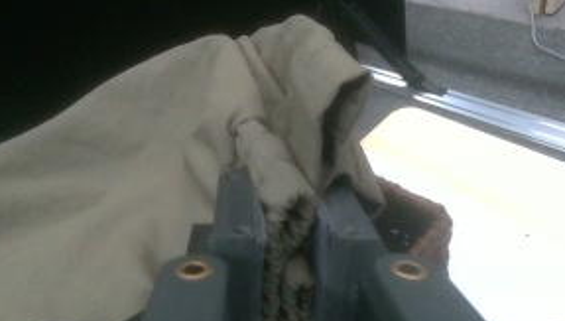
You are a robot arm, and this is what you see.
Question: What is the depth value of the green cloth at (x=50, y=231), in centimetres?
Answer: 16.4 cm

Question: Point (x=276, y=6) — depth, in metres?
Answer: 1.328 m

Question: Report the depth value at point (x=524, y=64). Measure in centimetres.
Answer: 144.1 cm

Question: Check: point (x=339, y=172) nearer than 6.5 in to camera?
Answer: yes

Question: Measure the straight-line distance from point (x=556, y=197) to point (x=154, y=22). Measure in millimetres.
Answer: 971 mm

